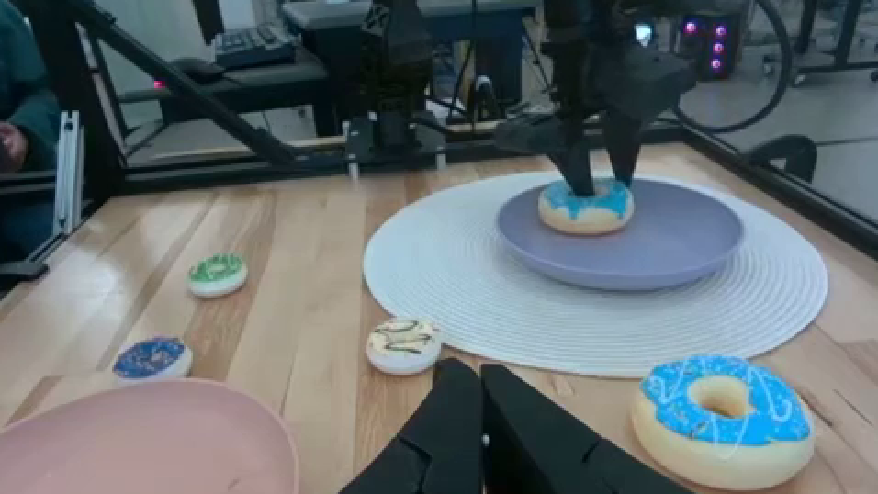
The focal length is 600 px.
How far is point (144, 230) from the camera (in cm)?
64.0
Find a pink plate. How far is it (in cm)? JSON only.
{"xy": [171, 445], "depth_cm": 33.2}
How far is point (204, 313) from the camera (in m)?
0.474
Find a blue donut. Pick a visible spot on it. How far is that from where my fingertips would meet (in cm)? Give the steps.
Where the fingertips would meet: at (479, 384), depth ≈ 10.9 cm
Blue donut: at (776, 423), depth ≈ 28.1 cm
Ahead = object depth - fingertip depth = 28.1 - 10.9 = 17.2 cm
Right of the fingertips ≈ 15.8 cm
Down from the fingertips ≈ 4.8 cm
Total distance = √(ahead² + right² + down²) = √(17.2² + 15.8² + 4.8²) = 23.8 cm
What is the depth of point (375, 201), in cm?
66.5
